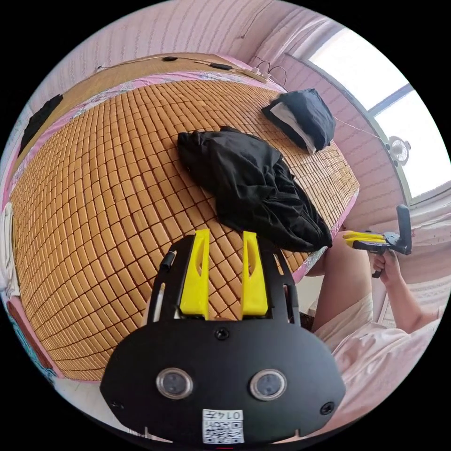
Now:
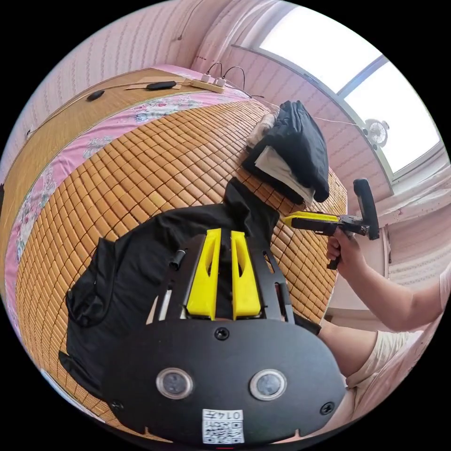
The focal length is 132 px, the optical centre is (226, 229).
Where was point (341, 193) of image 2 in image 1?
[351, 180]
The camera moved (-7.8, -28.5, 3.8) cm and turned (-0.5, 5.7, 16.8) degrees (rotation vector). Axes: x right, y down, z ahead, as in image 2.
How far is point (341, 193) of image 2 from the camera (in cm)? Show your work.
In image 1: (351, 180)
Lens distortion: too large to triangulate
Estimated depth: about 55.6 cm
